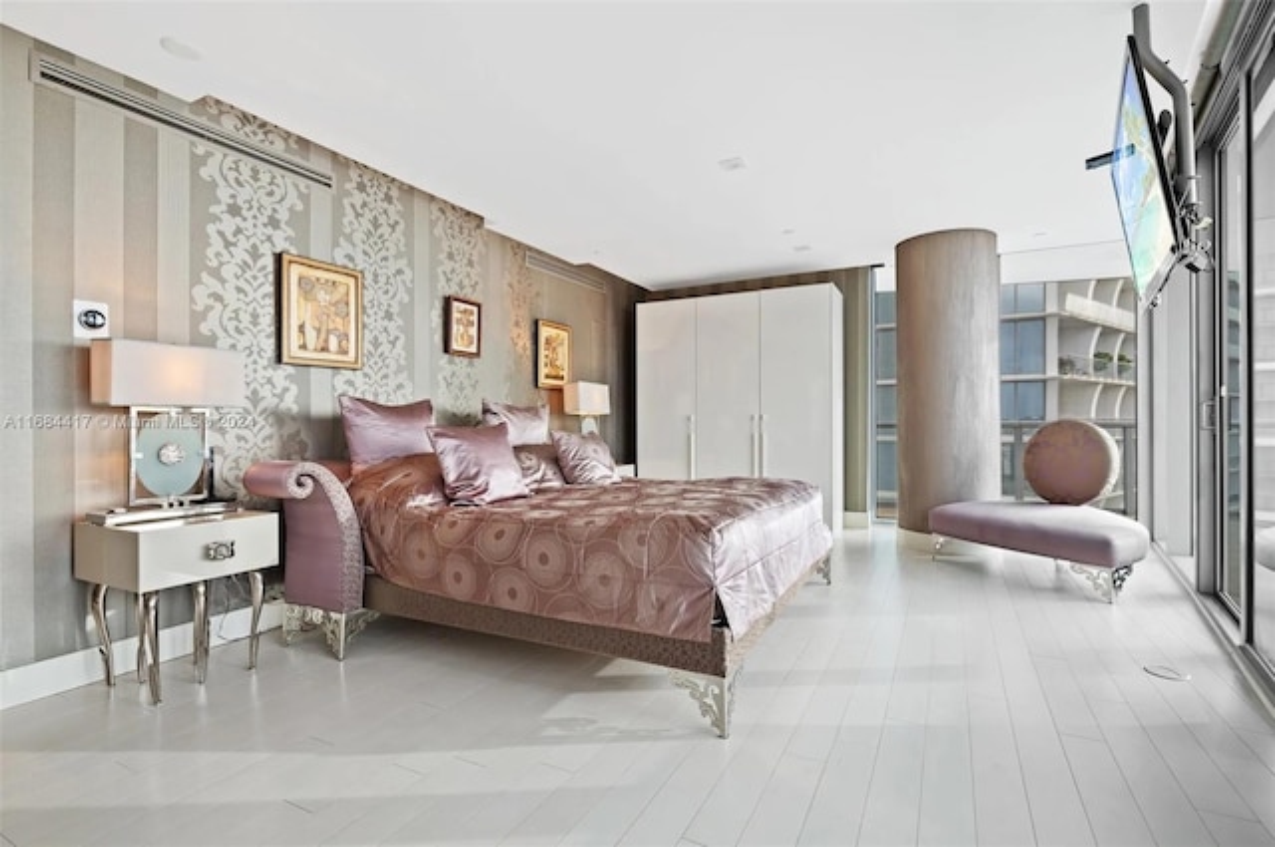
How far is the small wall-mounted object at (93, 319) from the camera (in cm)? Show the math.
Edge pixels: (90, 300), (90, 339)
Physical size ≈ 15.9 cm
Apparent size = 339 − 300 = 39 px
Focal length ≈ 630 px
Distance from the camera = focal length × physical size / apparent size = 630 × 15.9 / 39 = 256.8 cm
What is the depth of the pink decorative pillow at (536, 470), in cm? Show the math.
Edge pixels: (532, 444), (546, 490)
Physical size ≈ 29.2 cm
Apparent size = √((546 − 532)² + (490 − 444)²) = 48 px
Distance from the camera = focal length × physical size / apparent size = 630 × 29.2 / 48 = 383.2 cm
